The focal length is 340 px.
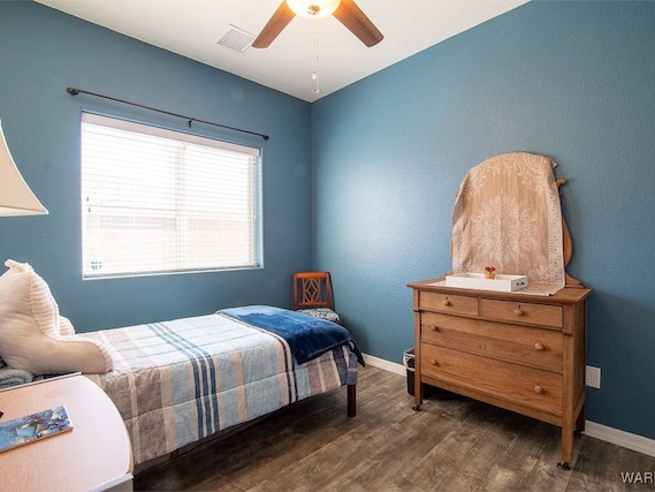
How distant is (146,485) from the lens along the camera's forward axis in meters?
1.65

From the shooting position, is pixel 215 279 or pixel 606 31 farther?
pixel 215 279

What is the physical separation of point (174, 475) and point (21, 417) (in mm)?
1037

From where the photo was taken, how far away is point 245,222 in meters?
3.50

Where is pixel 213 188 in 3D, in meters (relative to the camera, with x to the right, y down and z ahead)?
(-1.09, -0.55, 3.24)

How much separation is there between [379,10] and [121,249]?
2.64 metres

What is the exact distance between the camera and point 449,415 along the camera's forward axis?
7.86 feet

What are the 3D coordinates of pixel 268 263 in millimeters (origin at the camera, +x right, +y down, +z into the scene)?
(-621, 180, 3575)

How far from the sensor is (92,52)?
249cm

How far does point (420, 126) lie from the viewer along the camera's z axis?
2979 mm

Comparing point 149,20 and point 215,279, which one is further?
point 215,279

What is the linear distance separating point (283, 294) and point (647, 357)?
286 cm

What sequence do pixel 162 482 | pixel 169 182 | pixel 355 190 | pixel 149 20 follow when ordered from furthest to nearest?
pixel 355 190 → pixel 169 182 → pixel 149 20 → pixel 162 482

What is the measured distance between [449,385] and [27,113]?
3358 mm

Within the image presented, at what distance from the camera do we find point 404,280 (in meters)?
3.10

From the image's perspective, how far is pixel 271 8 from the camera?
92.5 inches

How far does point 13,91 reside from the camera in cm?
219

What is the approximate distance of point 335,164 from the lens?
3.69 meters

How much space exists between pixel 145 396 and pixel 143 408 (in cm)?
5

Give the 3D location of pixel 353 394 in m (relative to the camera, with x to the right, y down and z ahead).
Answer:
(0.18, 1.02, 2.36)

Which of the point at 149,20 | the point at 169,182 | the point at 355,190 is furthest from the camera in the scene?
the point at 355,190

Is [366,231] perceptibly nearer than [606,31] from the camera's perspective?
No

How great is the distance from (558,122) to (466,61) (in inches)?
33.9
